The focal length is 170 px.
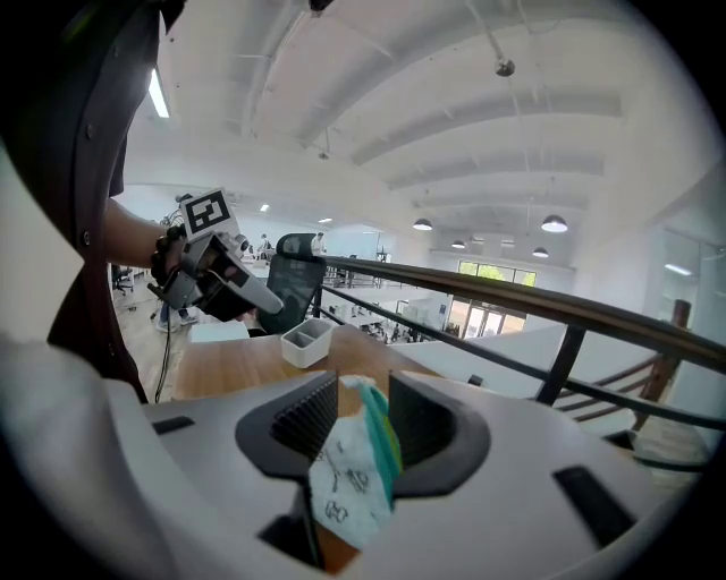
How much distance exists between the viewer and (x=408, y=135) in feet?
8.988

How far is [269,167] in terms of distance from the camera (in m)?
3.214

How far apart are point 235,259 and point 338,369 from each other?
35.7 centimetres

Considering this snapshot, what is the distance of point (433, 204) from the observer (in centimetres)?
512.4

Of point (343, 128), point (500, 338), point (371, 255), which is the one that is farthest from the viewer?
point (371, 255)

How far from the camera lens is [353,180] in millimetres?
4418

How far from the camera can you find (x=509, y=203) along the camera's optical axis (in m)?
3.489

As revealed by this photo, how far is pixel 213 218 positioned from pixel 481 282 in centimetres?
63.3

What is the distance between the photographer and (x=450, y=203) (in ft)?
15.520

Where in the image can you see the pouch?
(355, 482)

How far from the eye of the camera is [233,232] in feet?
0.665

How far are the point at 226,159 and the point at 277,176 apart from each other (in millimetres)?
1253

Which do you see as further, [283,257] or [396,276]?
[283,257]

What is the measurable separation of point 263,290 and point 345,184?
507.3 cm

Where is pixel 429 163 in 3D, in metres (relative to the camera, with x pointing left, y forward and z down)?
(-1.694, 3.613, -3.117)

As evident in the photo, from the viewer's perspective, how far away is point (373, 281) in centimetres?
635.5

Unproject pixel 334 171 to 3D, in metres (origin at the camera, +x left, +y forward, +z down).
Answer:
(0.758, 4.035, -3.081)

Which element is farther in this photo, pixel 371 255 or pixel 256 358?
pixel 371 255
